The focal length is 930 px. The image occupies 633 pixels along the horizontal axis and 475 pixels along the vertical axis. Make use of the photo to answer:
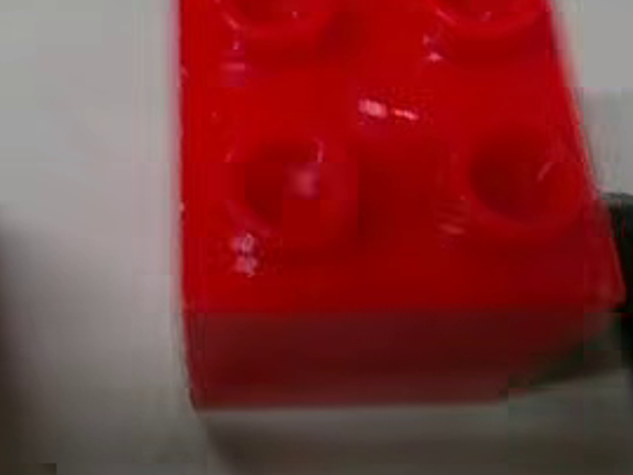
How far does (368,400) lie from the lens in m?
0.09

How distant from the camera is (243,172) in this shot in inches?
2.90

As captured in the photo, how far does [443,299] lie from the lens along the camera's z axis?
0.242 ft

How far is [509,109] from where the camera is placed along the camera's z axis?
0.258ft

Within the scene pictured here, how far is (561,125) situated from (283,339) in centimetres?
2.9

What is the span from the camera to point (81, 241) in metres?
0.10

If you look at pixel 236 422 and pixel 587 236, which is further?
pixel 236 422

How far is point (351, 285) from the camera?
0.07m

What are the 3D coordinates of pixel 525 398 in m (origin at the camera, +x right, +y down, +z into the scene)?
(0.020, 0.015, 0.097)

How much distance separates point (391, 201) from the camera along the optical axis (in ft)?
0.25

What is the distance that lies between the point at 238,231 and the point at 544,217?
0.92 inches

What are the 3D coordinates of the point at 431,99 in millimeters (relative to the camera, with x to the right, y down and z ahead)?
(10, -12, 79)

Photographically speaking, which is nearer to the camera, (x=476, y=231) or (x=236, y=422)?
(x=476, y=231)

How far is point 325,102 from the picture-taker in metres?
0.08

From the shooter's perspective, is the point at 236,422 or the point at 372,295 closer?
the point at 372,295

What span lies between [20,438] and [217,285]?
0.111ft

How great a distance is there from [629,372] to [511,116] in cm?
3.2

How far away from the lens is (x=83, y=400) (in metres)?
0.09

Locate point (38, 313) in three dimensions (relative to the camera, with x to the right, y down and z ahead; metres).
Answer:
(-0.029, 0.008, 0.096)
